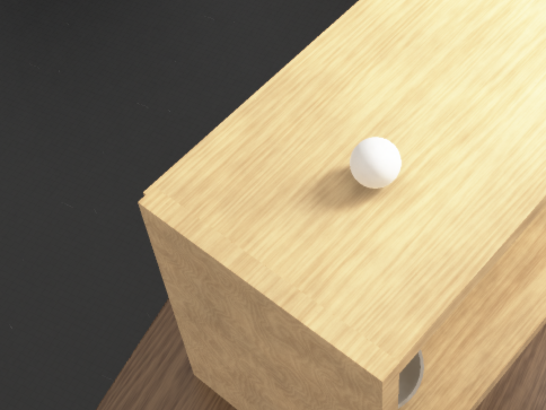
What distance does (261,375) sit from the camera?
2.666ft

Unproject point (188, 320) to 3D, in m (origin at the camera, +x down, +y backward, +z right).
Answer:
(0.095, -0.850, -0.069)

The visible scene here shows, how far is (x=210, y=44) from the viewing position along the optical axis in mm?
2184

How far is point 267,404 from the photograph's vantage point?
0.856 metres

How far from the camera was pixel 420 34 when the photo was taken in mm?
811

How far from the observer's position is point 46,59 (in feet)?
7.213

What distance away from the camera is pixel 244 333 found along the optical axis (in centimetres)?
77.1

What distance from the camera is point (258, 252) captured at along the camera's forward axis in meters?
0.704

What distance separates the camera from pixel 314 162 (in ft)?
2.447

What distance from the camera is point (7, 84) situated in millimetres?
2166

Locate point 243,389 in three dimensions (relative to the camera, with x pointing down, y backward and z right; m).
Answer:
(0.157, -0.876, -0.025)

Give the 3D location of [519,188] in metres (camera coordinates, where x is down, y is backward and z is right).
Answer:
(-0.012, -0.717, 0.172)

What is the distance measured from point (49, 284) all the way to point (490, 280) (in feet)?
3.563

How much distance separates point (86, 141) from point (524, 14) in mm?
1367
